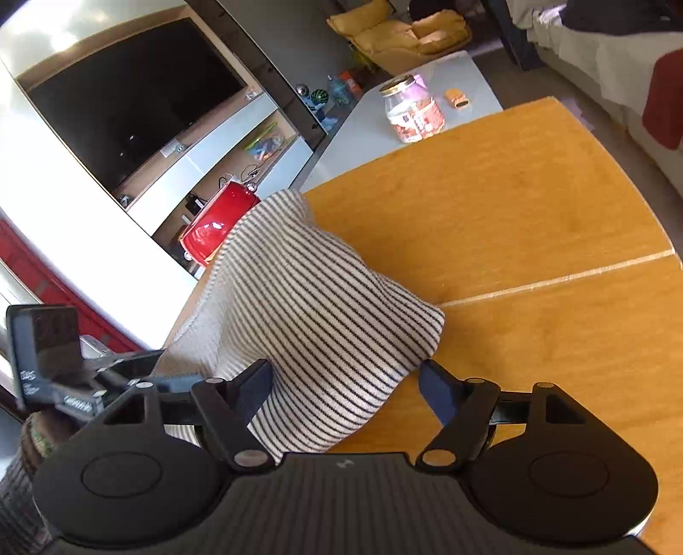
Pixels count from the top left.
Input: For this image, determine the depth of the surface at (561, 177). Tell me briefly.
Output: 19 cm, roughly.
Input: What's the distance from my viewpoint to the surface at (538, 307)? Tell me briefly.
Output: Its depth is about 15 cm.
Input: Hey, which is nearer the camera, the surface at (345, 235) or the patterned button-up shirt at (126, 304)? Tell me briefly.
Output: No patterned button-up shirt in view, so I can't say.
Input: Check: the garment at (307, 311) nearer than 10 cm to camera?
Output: Nope
